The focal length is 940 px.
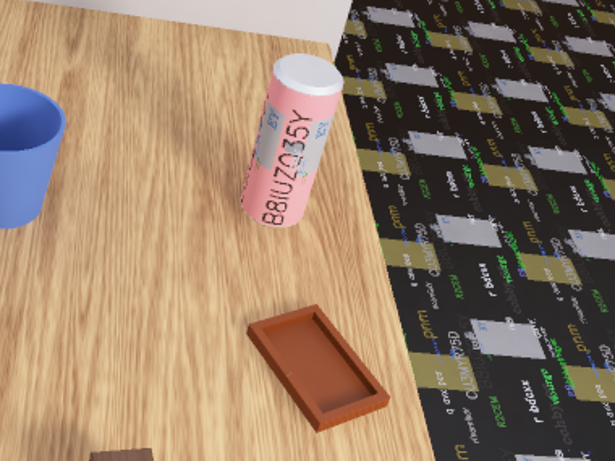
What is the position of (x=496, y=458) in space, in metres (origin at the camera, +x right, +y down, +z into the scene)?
(0.329, 0.400, 1.676)

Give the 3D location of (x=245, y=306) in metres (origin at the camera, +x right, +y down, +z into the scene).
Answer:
(-0.045, 0.055, 0.683)

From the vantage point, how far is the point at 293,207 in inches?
29.30

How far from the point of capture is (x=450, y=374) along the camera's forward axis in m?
1.806

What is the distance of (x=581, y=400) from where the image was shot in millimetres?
1839

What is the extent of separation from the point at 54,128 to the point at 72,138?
103 millimetres

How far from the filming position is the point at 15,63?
84.6 cm

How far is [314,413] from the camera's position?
0.610 meters

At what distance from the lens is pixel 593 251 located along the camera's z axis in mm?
2217

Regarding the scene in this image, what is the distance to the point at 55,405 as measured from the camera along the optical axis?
577mm

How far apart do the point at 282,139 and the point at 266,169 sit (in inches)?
1.25

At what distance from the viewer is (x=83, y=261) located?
67.7 cm

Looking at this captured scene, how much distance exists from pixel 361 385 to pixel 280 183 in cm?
17.1

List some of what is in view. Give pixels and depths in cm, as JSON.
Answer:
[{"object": "can", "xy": [290, 138], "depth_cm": 69.7}, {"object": "cup", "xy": [2, 175], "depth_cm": 63.9}]
